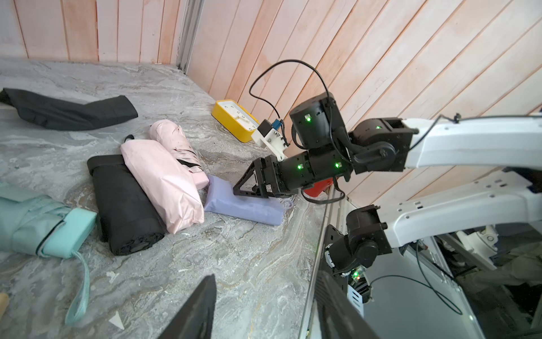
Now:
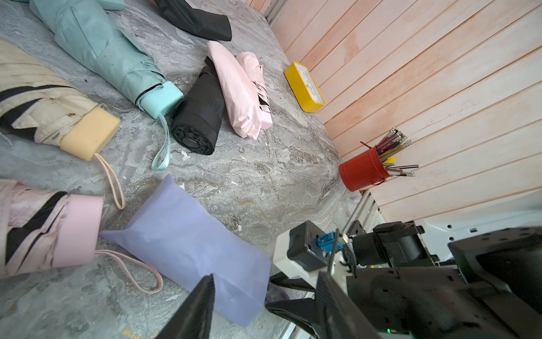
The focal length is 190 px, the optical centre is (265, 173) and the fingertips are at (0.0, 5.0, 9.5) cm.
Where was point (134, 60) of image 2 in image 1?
[18, 214]
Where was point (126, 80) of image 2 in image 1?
[14, 240]
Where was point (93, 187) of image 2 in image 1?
out of view
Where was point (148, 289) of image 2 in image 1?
out of view
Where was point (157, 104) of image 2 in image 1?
[65, 244]
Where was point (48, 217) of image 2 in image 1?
out of view
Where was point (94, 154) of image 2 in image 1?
out of view
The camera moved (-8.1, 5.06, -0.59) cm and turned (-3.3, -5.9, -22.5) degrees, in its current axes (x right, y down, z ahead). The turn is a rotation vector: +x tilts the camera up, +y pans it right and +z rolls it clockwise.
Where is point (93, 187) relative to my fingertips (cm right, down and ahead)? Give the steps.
Match in image 1: out of view, so can't triangulate
Estimated depth ~ 18.5 cm
Right of the camera ~ -16.9 cm
Down from the camera ~ 1.2 cm
Offset = (right, down, depth) - fingertips = (-16.9, 1.2, 18.5) - (0.0, 5.0, 9.5) = (-16.9, -3.8, 9.0) cm
Would the fingertips close on that exact spot? no
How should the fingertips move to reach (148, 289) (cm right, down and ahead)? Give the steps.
Match in image 1: out of view, so can't triangulate
Estimated depth ~ 18.3 cm
Right of the camera ~ -11.3 cm
Down from the camera ~ 10.4 cm
Offset = (right, down, depth) - fingertips = (-11.3, 10.4, 18.3) - (0.0, 5.0, 9.5) = (-11.3, 5.4, 8.8) cm
Would the fingertips close on that exact spot? no
